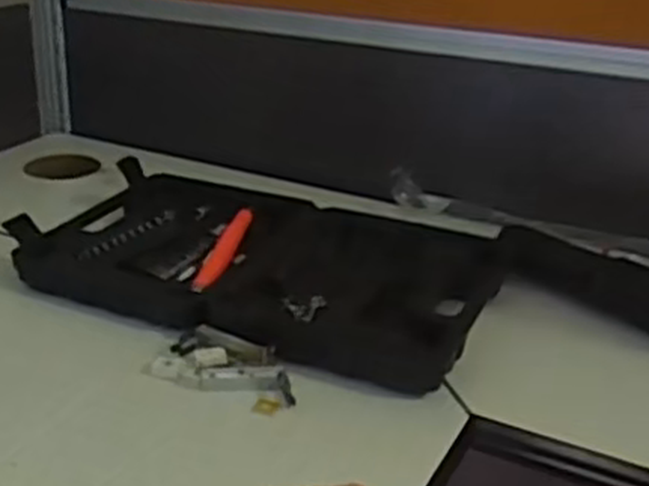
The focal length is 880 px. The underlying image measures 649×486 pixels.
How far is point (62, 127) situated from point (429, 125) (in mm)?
446

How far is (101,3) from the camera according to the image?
0.891m

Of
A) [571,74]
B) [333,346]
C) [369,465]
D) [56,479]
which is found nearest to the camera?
[56,479]

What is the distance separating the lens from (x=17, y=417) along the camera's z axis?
0.510 meters

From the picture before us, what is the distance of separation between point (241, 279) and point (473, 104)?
0.876ft

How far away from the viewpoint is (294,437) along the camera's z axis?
1.695 ft

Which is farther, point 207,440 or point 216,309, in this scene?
point 216,309

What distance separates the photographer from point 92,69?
94.5cm

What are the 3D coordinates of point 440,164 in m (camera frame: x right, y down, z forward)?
(0.101, -0.069, 0.798)

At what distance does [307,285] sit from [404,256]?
0.078 meters

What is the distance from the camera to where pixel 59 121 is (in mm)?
1001

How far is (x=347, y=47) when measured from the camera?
2.633 ft

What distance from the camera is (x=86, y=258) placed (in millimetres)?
651

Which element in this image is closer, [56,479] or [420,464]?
[56,479]

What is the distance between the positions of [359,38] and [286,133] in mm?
136

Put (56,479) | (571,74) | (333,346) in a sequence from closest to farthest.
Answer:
(56,479) → (333,346) → (571,74)

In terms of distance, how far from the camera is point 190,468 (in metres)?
0.476

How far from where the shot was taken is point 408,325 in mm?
577

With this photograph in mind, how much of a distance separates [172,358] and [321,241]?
0.612ft

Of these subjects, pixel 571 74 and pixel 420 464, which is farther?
pixel 571 74

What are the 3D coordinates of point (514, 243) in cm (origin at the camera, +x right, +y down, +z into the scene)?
(14.5, 0.0, 70.1)

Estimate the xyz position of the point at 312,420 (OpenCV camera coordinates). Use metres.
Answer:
(-0.008, 0.106, 0.528)

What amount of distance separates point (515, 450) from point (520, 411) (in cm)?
10.3
